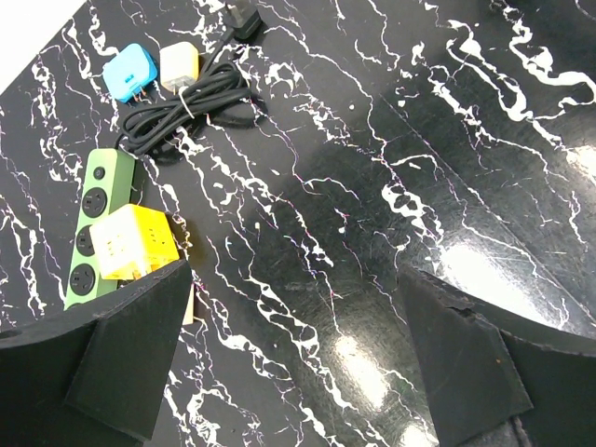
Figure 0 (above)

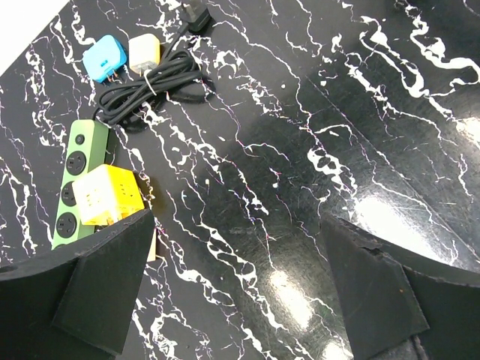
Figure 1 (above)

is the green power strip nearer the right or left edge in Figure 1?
left
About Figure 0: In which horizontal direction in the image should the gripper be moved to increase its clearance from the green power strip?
right
